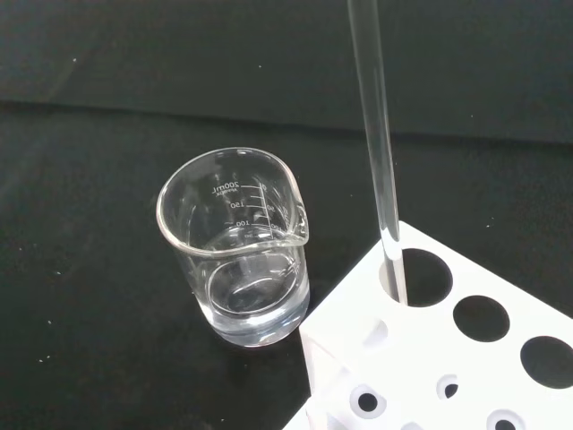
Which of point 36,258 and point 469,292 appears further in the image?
point 36,258

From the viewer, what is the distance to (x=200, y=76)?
1.567 ft

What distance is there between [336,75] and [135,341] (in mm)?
268

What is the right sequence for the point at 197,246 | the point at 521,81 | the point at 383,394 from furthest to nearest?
1. the point at 521,81
2. the point at 197,246
3. the point at 383,394

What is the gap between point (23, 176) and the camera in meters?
0.422

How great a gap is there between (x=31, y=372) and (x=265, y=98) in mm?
263

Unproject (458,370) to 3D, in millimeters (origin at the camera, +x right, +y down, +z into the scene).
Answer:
(63, 57, 205)

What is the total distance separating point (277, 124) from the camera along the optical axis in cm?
43.0

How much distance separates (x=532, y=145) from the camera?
38.9 centimetres

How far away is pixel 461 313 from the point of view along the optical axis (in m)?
0.222

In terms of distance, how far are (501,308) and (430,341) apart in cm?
3.4

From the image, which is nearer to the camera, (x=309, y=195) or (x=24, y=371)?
(x=24, y=371)

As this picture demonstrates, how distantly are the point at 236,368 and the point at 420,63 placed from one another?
296 millimetres

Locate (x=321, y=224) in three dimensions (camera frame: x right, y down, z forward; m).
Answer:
(0.022, 0.006, 0.365)

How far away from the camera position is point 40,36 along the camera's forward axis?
0.542m

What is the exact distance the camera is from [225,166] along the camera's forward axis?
28.3 cm

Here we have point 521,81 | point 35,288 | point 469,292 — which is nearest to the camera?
point 469,292

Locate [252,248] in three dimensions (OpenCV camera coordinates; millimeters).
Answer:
(-16, 14, 237)

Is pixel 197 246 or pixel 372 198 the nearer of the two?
pixel 197 246

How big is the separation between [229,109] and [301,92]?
60 millimetres

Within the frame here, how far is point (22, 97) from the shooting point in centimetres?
48.4

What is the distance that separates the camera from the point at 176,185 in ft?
0.888

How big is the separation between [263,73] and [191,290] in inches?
8.56
